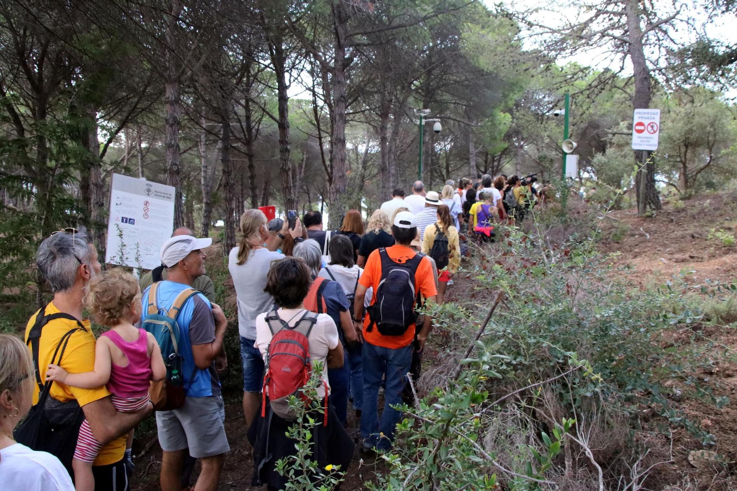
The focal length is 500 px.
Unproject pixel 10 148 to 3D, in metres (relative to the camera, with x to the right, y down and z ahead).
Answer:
(-3.59, -0.97, 4.98)

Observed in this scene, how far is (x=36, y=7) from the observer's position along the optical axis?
486 cm

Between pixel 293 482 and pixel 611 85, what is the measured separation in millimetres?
12904

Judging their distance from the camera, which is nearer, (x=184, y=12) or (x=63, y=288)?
(x=63, y=288)

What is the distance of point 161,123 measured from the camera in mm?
13727

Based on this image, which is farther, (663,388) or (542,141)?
(542,141)

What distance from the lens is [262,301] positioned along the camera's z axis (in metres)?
3.89

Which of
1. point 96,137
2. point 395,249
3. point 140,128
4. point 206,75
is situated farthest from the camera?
point 140,128

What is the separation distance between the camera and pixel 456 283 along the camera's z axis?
24.1 ft

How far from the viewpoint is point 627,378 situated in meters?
2.92

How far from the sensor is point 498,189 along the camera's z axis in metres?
9.82

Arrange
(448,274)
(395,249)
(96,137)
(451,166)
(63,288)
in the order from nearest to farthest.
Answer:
(63,288)
(395,249)
(448,274)
(96,137)
(451,166)

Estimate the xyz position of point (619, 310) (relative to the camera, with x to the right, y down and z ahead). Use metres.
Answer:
(1.49, 0.39, 2.95)

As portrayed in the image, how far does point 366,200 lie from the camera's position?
35.7 meters

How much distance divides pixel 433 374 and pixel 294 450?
1550 mm

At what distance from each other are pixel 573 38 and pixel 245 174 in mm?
19301

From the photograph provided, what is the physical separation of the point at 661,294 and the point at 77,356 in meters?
3.24

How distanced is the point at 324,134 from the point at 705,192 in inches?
793

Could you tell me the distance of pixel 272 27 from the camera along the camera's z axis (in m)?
7.34

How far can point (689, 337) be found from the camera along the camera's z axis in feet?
12.6

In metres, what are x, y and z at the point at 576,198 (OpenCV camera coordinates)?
(4.21, -0.95, 10.05)

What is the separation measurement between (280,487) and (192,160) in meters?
28.0

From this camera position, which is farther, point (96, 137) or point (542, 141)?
point (542, 141)
